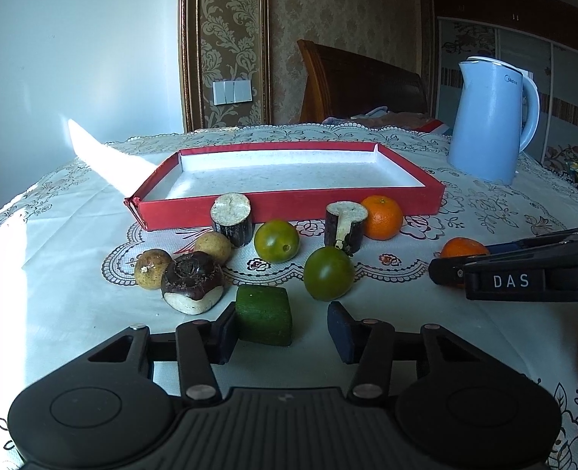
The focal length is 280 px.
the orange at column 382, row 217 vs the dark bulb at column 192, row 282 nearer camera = The dark bulb.
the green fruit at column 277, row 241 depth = 20.3 cm.
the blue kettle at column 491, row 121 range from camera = 37.7 cm.
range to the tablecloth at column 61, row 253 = 21.4 cm.
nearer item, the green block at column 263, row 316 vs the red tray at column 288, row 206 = The green block.
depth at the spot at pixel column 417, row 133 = 68.4 cm.
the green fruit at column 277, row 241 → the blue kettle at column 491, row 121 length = 45.5 cm.
